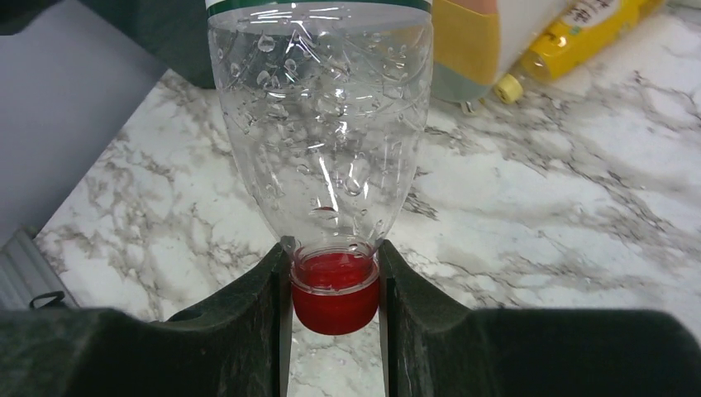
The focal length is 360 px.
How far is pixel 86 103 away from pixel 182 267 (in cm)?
35.4

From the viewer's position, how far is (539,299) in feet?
1.11

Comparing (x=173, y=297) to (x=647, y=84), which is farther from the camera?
(x=173, y=297)

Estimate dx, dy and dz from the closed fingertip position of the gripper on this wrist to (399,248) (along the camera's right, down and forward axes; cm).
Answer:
(5.8, 3.4, 24.8)

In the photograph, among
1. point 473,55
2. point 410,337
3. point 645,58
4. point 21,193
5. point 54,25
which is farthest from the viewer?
point 21,193

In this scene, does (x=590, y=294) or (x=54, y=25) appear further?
(x=54, y=25)

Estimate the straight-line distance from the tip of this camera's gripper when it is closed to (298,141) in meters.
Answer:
0.07

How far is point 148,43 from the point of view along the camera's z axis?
475 mm

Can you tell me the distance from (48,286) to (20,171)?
19.5cm

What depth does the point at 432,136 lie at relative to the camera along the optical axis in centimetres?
42.9

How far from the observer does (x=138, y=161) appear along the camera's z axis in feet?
1.90

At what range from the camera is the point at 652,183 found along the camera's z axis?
0.34 metres

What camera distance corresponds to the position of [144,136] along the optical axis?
59.7cm

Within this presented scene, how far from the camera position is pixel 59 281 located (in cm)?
54.6

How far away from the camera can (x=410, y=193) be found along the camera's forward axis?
41.5 centimetres

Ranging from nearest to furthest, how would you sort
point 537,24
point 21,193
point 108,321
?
point 108,321 → point 537,24 → point 21,193

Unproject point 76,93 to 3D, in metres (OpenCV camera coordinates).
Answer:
(-0.453, -0.177, 0.579)

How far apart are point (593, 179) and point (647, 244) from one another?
7.5cm

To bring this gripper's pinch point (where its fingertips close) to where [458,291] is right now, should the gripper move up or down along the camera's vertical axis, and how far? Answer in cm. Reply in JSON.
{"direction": "down", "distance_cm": 7.4}

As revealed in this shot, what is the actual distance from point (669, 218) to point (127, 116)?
0.80 metres

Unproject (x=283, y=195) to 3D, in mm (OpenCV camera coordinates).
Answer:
(-18, -1, 93)

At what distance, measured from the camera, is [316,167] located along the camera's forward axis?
89 millimetres

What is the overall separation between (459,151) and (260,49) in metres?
0.36

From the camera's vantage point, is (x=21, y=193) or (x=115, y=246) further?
(x=21, y=193)

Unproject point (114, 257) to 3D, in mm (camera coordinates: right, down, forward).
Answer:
(-354, 84, 527)

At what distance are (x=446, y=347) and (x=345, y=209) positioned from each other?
5.7 centimetres

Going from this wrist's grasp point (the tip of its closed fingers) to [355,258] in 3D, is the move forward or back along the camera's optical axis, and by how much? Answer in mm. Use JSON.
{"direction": "back", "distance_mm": 41}
